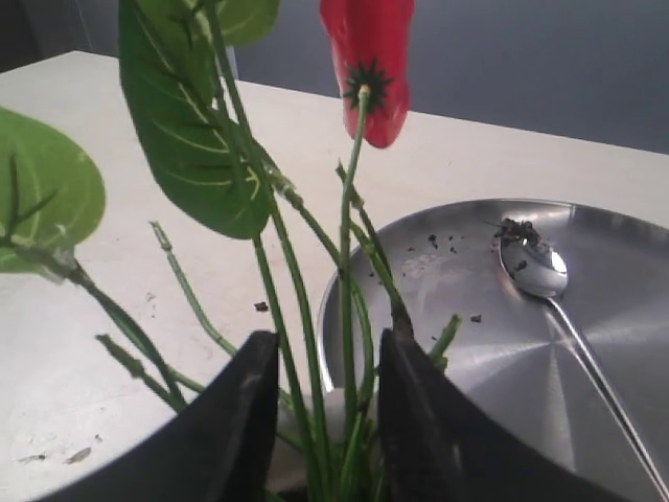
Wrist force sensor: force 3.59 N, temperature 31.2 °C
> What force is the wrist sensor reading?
The wrist sensor reads a force of 3.59 N.
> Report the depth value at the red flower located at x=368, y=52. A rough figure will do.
9 inches.
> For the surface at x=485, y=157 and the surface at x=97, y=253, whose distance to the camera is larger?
The surface at x=485, y=157.
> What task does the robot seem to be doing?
Handling or potting a plant
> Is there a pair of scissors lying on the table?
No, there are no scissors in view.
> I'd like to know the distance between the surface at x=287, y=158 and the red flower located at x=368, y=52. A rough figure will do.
11 inches.
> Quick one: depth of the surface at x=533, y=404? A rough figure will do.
10 inches.
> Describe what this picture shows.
Green artificial-looking stems with leaves and a red bloom stand in front of dark gripper fingers, with a round metal tray holding a spoon and dark crumbs on a pale table behind them.
